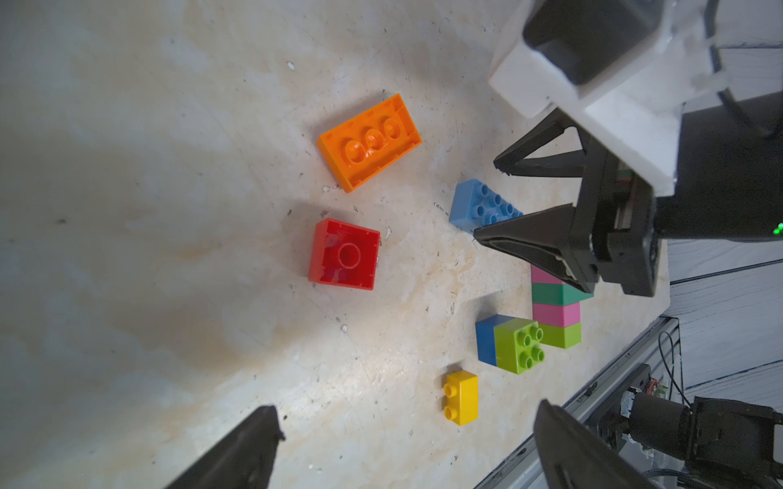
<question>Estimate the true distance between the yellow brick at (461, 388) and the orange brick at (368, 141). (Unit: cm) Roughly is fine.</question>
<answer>17</answer>
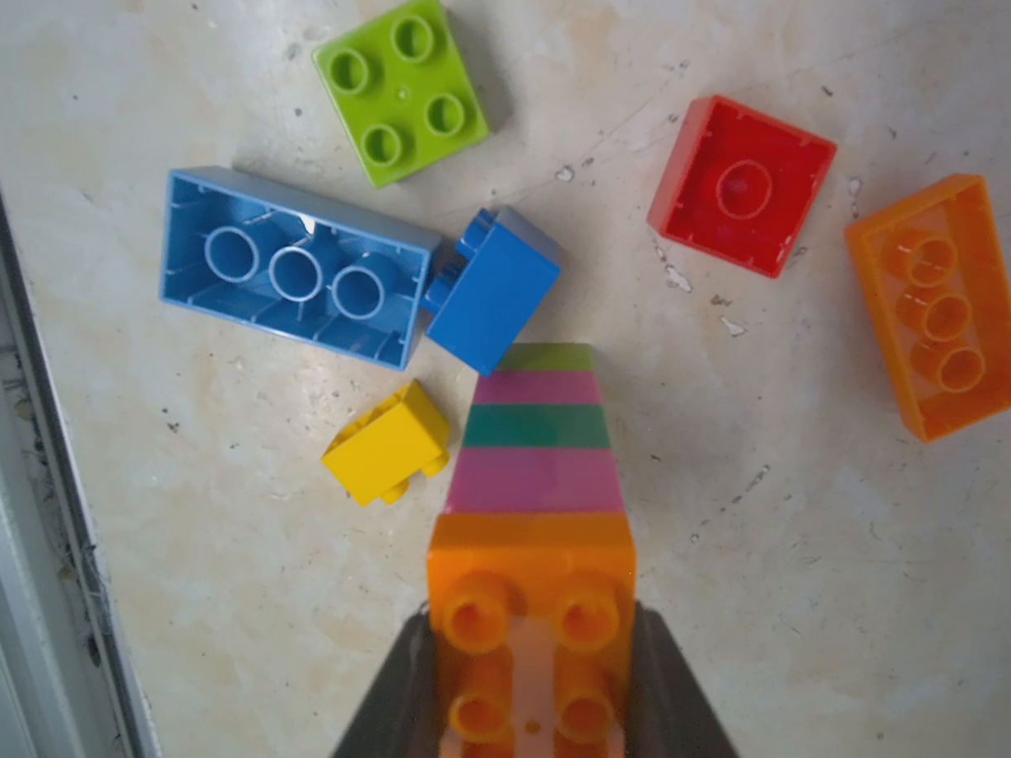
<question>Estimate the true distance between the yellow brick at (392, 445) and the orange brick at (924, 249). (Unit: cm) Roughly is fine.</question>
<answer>16</answer>
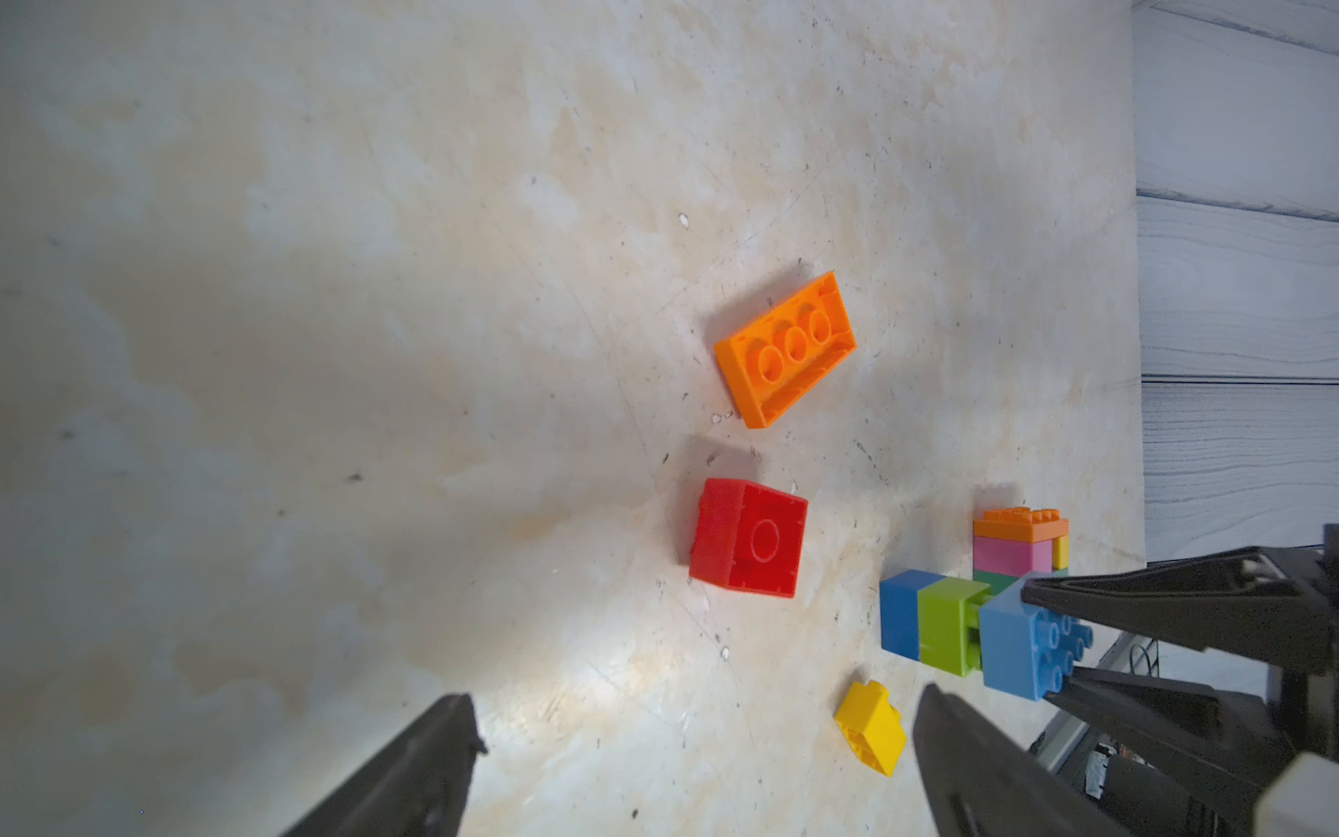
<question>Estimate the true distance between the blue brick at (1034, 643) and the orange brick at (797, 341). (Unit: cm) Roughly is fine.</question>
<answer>14</answer>
